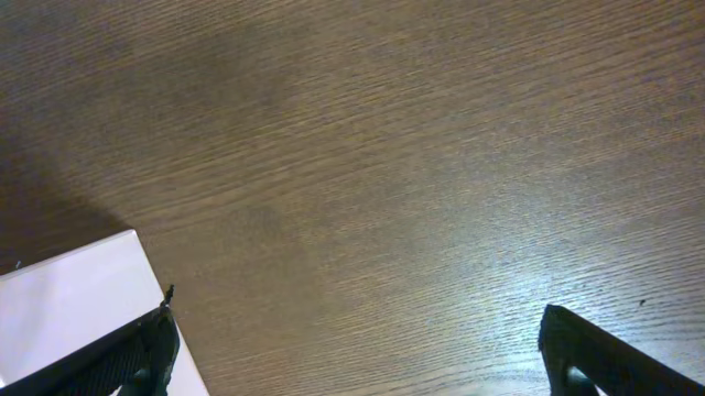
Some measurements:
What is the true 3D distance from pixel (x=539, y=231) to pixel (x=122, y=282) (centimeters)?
approx. 27.2 centimeters
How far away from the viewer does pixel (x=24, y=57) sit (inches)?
approx. 8.7 inches
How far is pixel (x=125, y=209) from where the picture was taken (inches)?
approx. 9.2 inches
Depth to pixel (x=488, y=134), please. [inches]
approx. 8.4 inches
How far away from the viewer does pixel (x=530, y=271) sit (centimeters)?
approx. 22.6 centimeters
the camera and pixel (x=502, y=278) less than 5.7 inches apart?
no
